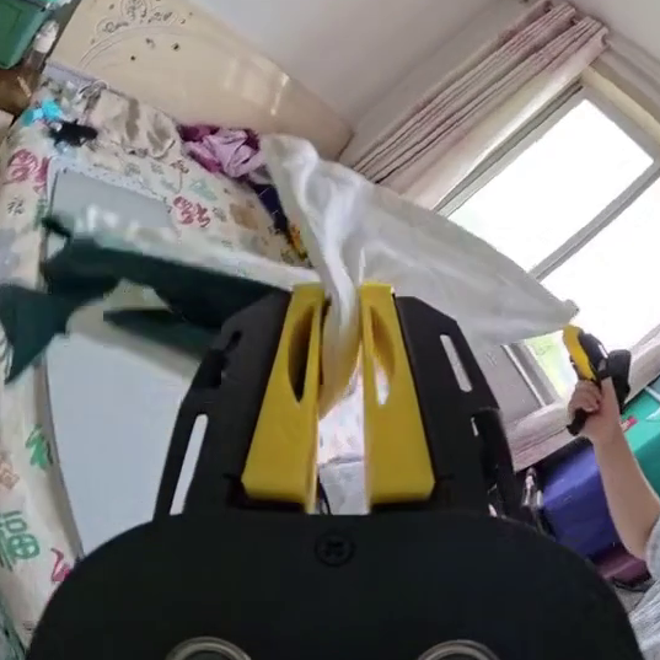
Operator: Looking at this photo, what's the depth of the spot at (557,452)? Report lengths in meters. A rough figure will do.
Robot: 1.46 meters.
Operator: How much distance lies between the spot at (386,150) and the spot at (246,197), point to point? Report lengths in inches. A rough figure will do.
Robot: 41 inches.
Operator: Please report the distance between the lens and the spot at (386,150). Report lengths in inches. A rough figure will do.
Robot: 83 inches.
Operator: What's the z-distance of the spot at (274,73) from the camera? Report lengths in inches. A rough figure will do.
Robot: 65 inches.
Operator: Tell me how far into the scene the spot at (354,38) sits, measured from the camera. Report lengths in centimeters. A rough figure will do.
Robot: 168 centimeters.
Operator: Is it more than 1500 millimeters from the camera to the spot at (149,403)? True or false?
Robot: False.
